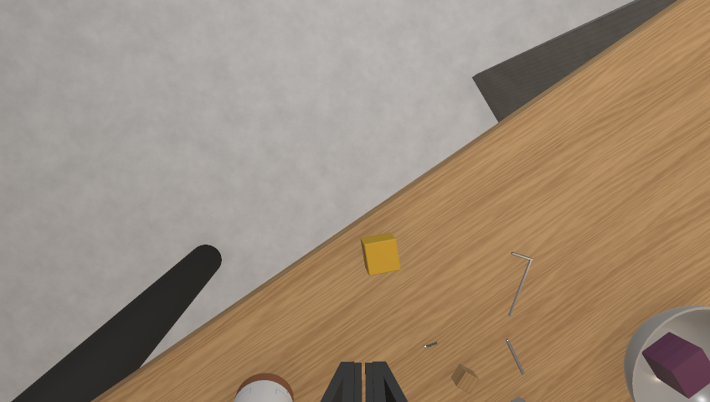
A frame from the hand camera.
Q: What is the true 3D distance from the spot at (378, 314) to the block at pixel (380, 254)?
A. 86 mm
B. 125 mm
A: A
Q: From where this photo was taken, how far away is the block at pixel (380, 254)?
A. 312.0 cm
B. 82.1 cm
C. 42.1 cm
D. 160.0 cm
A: C
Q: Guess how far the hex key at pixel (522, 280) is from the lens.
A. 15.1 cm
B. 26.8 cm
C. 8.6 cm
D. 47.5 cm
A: D
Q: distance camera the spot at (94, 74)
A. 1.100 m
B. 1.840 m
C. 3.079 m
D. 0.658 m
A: A
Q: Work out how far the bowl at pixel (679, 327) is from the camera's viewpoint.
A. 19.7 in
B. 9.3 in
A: A
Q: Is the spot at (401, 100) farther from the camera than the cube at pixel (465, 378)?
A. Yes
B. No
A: A
